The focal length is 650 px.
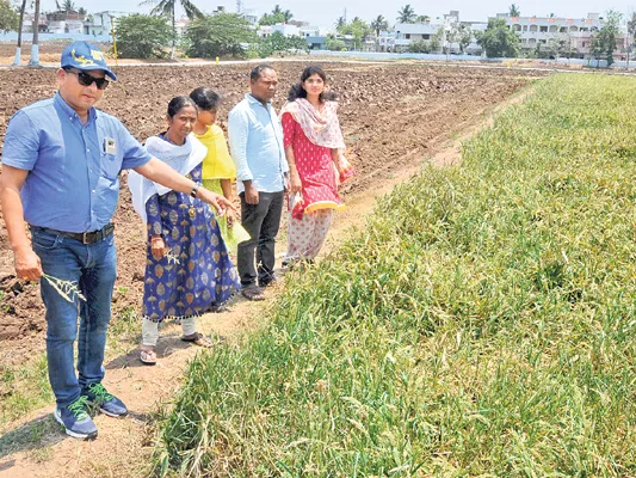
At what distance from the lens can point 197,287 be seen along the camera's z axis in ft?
13.4

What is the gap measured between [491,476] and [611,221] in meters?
3.63

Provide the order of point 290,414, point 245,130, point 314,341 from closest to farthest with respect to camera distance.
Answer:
point 290,414, point 314,341, point 245,130

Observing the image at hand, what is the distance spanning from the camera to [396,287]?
4.17 m

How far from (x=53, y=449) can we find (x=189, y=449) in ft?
2.38

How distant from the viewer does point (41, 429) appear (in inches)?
129

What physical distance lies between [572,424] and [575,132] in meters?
8.61

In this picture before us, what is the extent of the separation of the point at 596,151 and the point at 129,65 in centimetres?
3093

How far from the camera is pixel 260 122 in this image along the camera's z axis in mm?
4913

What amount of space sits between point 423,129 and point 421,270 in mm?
11203

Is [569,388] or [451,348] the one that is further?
[451,348]

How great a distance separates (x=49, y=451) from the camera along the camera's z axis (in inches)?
122

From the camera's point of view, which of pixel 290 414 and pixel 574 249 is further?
pixel 574 249

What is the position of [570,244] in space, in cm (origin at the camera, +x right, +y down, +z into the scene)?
(189, 4, 482)

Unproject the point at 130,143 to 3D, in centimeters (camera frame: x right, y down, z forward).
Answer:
(-95, -48, 334)

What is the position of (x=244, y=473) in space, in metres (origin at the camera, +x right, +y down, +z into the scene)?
(-0.30, 0.96, 2.66)

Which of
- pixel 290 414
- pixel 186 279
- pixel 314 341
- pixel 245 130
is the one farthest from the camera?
pixel 245 130

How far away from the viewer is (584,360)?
3273mm

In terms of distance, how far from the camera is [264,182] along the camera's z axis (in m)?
4.96

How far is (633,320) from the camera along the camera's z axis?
11.9 ft

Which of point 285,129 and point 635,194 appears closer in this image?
point 285,129

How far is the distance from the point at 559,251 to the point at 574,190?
2188mm

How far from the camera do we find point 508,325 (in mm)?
3854
